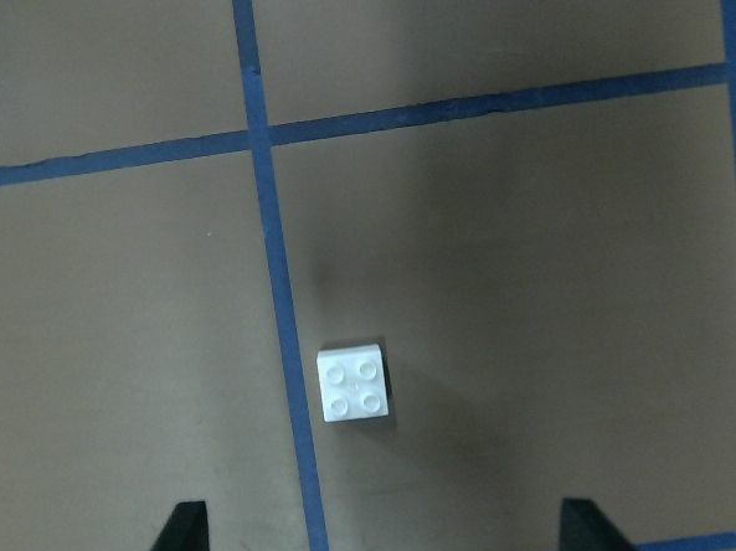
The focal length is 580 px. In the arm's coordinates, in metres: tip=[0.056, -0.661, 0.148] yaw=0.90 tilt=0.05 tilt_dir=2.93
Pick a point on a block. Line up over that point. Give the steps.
Block: pixel (351, 371)
Spot straight below the gripper: (375, 399)
Offset right in the picture ≈ -0.012 m
Offset up in the picture ≈ 0.013 m
Picture right, in the arm's axes = (cos(yaw), sin(yaw)) = (cos(0.90), sin(0.90)) = (0.622, 0.783)
Picture up, in the arm's axes = (-sin(yaw), cos(yaw)) = (-0.783, 0.622)
Move = offset right × picture right + offset up × picture up = -0.012 × (0.622, 0.783) + 0.013 × (-0.783, 0.622) = (-0.018, -0.001) m
Target = tip + move = (0.056, -0.661) + (-0.018, -0.001) = (0.038, -0.662) m
Length of the move = √((-0.018)² + (-0.001)²) = 0.018 m
Lined up before the move (within 0.02 m)? 0.018 < 0.02, so yes
